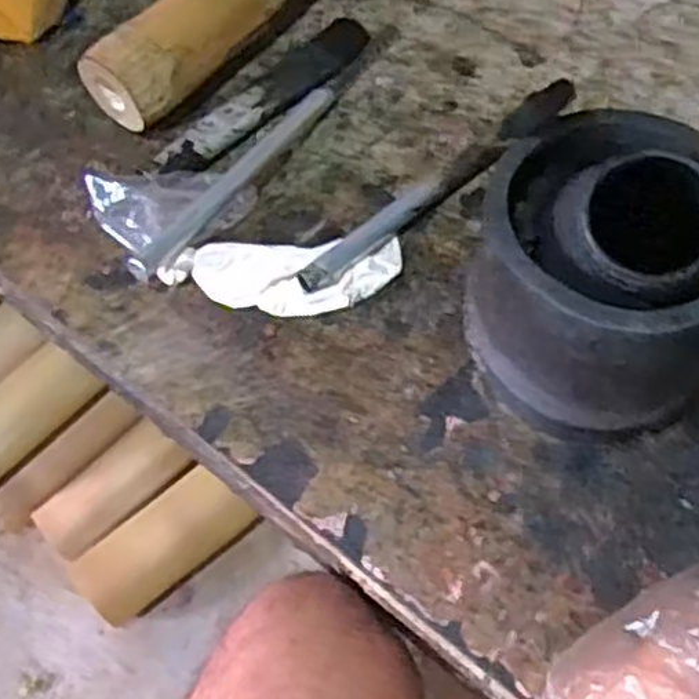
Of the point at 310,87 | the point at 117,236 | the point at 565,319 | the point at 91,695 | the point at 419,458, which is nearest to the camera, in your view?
the point at 565,319

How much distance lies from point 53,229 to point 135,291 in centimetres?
6.1

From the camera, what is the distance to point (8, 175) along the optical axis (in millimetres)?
502

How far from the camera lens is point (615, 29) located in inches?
20.95

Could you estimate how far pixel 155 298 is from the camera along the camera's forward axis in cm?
46.2

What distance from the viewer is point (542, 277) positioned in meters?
0.341

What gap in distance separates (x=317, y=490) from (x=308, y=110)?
8.63 inches

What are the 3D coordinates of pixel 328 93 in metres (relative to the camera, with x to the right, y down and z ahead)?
(-0.012, -0.145, 0.515)

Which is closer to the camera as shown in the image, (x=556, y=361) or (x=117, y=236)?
(x=556, y=361)

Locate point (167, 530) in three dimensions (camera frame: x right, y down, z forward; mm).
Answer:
(-182, 181, 925)

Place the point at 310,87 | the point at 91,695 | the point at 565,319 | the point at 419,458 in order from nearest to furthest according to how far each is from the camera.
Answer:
the point at 565,319 → the point at 419,458 → the point at 310,87 → the point at 91,695

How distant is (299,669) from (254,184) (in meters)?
0.243

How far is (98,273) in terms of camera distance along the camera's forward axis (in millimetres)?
472

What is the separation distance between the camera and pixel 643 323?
329 mm

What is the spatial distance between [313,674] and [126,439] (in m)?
0.595

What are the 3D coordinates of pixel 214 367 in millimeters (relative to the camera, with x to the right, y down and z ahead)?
(-65, 9, 443)

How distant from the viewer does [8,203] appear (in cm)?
49.4

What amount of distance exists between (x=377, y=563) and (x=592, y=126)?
205 millimetres

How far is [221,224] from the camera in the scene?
0.466 meters

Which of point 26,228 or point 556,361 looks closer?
point 556,361

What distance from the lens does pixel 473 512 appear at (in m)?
0.402

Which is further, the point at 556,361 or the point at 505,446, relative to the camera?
the point at 505,446

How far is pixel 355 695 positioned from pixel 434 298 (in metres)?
0.185
